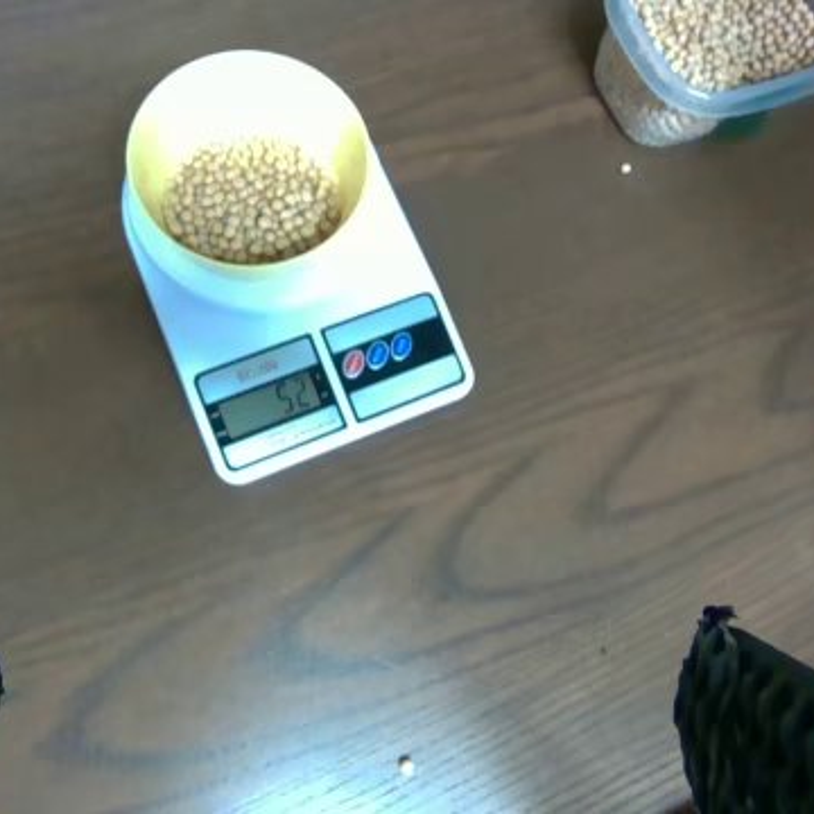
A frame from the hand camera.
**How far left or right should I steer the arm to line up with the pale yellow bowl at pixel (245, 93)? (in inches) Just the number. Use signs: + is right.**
-2.1

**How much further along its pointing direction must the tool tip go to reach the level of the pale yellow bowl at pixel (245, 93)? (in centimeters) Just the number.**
34.2

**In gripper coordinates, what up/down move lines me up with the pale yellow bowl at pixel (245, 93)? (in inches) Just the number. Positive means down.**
-2.0

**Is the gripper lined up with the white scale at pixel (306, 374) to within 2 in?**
No.

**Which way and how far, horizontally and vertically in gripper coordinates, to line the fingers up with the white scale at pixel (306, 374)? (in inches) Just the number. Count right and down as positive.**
[-0.8, 3.4]

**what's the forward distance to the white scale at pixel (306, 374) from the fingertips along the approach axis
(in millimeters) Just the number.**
294

